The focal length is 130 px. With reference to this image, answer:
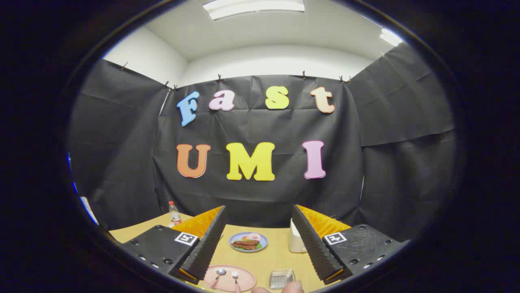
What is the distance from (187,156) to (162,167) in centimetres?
28.1

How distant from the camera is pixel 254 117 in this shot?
0.882 meters

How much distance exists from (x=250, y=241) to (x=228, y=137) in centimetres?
74.7

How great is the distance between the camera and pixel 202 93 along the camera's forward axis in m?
0.941

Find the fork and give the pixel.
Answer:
(235, 277)

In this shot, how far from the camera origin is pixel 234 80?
945 millimetres

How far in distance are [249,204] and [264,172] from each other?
274mm

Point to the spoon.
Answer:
(219, 274)

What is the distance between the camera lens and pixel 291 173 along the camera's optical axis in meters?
0.808

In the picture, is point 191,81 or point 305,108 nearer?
point 305,108

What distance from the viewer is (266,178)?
819 mm

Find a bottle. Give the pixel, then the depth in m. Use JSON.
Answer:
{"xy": [174, 214], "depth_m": 0.492}

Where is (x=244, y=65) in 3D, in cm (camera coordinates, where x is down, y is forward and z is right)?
(-100.2, 109.2, -19.4)

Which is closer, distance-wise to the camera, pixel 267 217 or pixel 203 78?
pixel 267 217

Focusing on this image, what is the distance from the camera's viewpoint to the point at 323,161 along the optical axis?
794 millimetres

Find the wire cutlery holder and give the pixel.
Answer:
(281, 279)

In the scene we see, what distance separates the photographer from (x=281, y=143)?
84.6 centimetres

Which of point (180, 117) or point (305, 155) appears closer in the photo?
point (305, 155)

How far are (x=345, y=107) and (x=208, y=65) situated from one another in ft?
5.185

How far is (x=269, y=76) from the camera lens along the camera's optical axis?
3.016ft

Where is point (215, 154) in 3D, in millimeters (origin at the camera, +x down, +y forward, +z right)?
(39, 869, -335)
